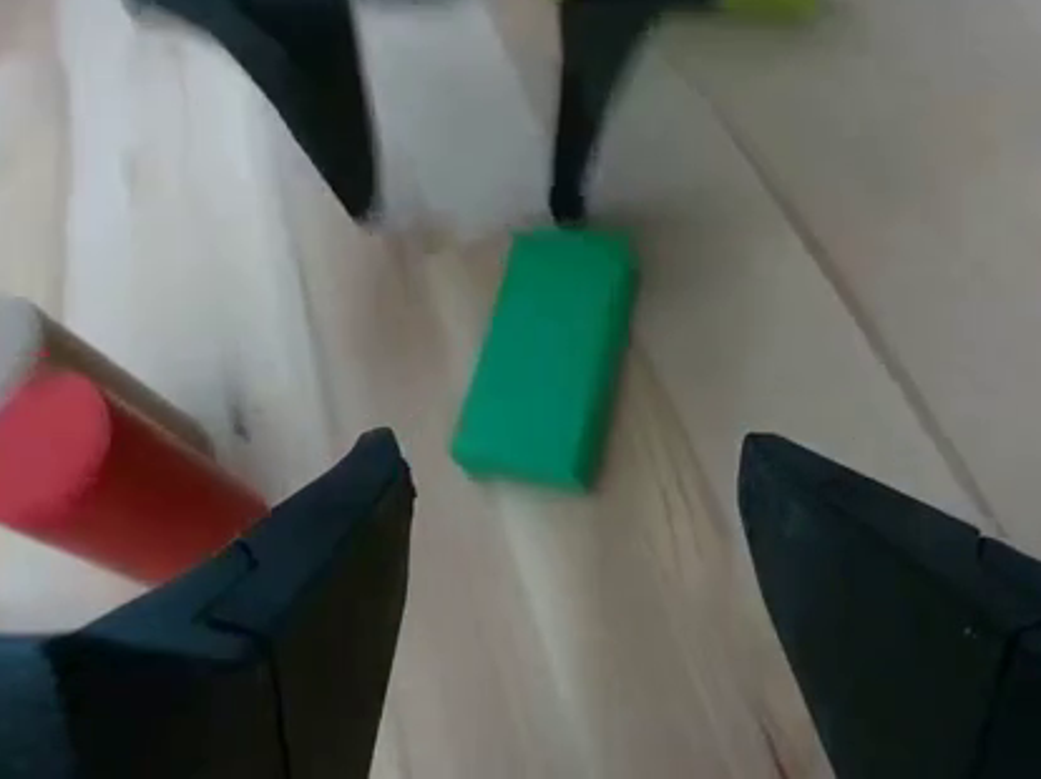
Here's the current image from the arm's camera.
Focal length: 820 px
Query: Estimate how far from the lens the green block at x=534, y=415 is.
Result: about 17.4 cm
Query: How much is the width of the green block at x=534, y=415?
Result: about 3.0 cm
